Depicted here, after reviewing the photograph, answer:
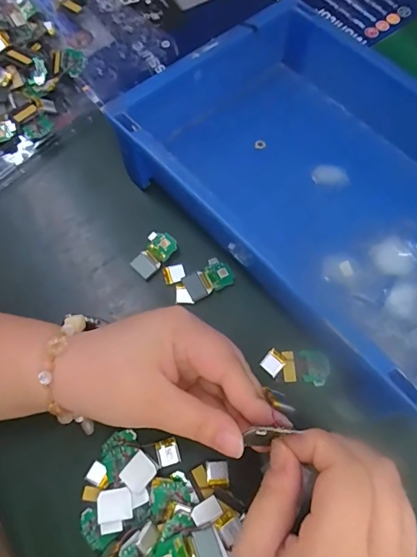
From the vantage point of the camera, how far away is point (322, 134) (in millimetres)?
381

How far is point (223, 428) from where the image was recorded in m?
0.22

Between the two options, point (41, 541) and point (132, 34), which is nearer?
point (41, 541)

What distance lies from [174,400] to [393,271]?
0.20 metres

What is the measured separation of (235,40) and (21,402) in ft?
1.04

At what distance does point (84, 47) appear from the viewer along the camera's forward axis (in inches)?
16.89

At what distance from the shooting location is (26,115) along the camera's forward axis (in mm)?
384

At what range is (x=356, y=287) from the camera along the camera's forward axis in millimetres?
309

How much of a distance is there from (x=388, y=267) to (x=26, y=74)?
1.201 feet

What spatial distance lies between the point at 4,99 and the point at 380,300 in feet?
1.21

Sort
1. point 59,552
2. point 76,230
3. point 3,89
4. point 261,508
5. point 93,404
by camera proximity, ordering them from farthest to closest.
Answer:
point 3,89
point 76,230
point 59,552
point 93,404
point 261,508

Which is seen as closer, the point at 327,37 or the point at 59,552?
the point at 59,552

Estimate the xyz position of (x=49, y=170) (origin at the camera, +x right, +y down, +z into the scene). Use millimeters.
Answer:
(-145, -98, 383)

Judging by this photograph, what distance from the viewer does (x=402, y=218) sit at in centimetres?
34.0

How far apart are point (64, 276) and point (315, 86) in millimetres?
293

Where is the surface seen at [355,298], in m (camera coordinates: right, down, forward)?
(0.108, 0.015, 0.307)

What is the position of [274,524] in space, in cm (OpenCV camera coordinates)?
(3.1, 11.6, 19.9)

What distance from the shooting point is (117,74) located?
0.42 m

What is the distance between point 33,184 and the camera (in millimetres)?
379

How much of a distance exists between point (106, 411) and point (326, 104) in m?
0.33

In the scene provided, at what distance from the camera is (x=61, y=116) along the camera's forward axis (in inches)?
15.51

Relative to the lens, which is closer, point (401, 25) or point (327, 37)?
point (327, 37)

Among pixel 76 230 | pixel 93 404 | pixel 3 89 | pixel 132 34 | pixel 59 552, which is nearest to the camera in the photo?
pixel 93 404
